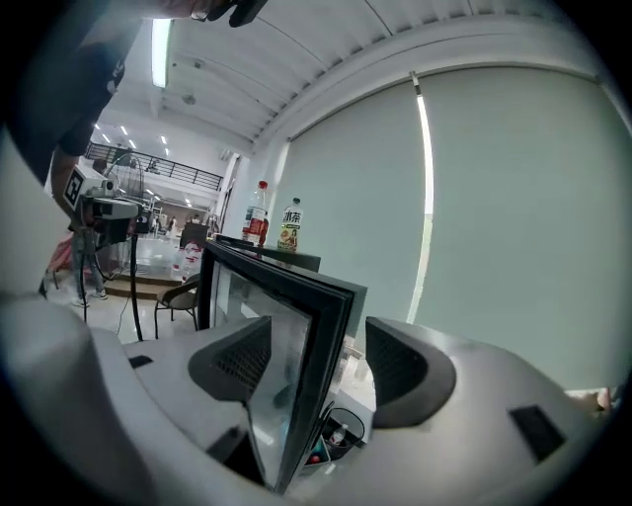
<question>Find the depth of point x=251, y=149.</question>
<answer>2.52 m.</answer>
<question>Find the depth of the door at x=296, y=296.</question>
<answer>0.14 m.</answer>
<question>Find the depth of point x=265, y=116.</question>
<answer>1.80 m.</answer>
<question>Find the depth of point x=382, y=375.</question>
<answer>0.07 m.</answer>
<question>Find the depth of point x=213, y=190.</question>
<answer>5.85 m.</answer>
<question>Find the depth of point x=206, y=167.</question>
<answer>5.41 m.</answer>
